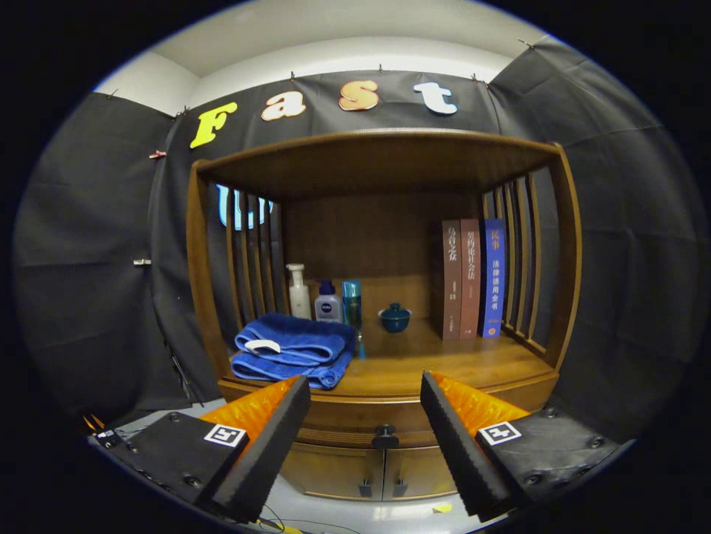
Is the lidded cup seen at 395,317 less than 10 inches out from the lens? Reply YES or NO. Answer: NO
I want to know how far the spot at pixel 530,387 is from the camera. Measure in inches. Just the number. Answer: 9.5
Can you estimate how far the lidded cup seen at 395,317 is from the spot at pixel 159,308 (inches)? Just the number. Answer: 46.9
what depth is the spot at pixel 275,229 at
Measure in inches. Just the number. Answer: 24.7
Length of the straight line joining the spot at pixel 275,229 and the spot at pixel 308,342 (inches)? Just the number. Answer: 15.7
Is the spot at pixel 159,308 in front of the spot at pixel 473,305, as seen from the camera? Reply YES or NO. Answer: NO
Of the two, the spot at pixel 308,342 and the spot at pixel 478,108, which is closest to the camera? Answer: spot at pixel 308,342
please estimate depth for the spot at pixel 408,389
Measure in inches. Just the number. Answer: 11.5
